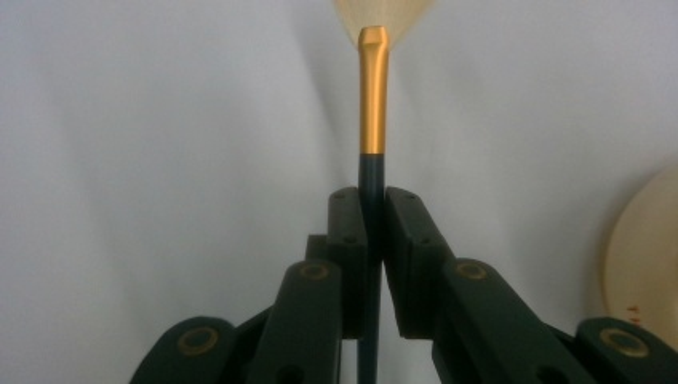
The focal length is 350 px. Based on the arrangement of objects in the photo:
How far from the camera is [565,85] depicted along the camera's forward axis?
5.77 inches

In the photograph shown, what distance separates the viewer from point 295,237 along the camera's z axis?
0.462 ft

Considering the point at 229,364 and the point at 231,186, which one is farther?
the point at 231,186

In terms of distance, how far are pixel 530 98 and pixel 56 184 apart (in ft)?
0.645

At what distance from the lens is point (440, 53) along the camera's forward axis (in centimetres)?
14.5

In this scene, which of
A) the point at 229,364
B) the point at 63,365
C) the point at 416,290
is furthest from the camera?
the point at 63,365

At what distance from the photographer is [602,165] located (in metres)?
0.146

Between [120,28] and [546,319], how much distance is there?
0.212 metres

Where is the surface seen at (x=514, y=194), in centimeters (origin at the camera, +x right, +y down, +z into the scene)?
(7.3, 0.1, 14.5)

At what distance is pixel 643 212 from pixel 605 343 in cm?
10.0

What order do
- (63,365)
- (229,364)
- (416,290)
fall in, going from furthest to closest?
(63,365)
(416,290)
(229,364)

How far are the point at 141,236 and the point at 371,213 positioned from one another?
3.93 inches

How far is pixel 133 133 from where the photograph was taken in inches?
5.48

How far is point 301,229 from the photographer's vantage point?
0.463ft

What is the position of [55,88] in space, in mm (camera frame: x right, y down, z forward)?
(-113, -41, 138)

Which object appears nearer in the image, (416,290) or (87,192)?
(416,290)

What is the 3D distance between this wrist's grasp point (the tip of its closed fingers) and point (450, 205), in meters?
0.049

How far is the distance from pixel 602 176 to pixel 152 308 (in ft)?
0.635

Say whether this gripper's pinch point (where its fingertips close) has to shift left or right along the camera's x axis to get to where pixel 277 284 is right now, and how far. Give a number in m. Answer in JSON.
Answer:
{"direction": "left", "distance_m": 0.033}

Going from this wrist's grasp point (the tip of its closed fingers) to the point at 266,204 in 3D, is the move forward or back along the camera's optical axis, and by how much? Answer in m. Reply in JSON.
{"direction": "forward", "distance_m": 0.028}

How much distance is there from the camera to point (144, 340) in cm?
13.8

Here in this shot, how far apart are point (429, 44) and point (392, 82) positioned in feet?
0.074

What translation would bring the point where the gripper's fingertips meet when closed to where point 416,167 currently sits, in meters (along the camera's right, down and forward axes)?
(0.023, -0.017, 0.031)

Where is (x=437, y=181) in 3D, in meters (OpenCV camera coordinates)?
(0.041, -0.004, 0.144)

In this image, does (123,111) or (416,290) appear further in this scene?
(123,111)

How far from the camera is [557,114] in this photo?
0.146 m

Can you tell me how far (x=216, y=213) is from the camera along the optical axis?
0.140 m
